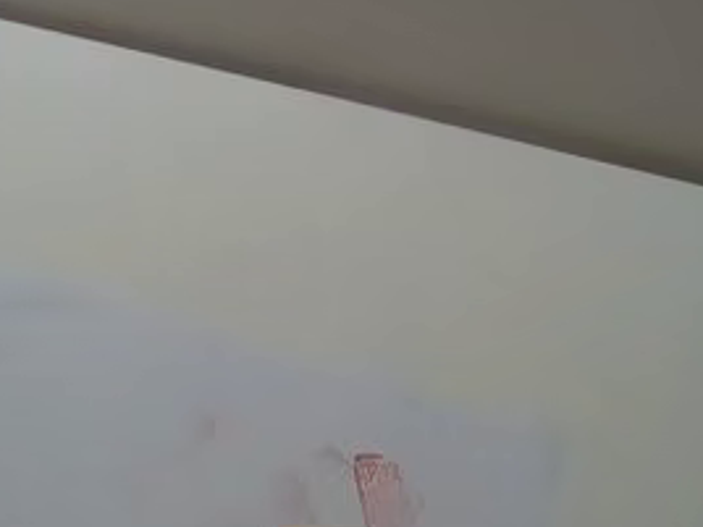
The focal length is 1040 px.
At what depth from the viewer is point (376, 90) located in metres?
0.43

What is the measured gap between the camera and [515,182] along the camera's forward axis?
1.327 feet

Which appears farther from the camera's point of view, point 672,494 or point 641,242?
point 641,242

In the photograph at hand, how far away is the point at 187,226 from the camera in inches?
14.78

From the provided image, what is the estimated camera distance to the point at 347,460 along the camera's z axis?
311 mm

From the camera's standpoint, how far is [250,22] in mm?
429

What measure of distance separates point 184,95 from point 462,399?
0.18 m

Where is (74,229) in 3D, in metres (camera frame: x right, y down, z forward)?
(-0.100, -0.012, 0.370)

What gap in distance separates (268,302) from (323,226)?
0.138 ft

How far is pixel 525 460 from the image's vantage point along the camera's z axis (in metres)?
0.32

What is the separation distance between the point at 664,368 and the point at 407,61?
15.9cm

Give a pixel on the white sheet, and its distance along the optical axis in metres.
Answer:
(61, 491), 0.297 metres

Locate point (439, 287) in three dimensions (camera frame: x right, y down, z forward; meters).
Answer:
(0.030, 0.009, 0.362)

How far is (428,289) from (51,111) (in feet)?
0.56

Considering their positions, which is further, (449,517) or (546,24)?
(546,24)

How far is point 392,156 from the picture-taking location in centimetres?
41.0

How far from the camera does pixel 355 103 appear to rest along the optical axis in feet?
1.43
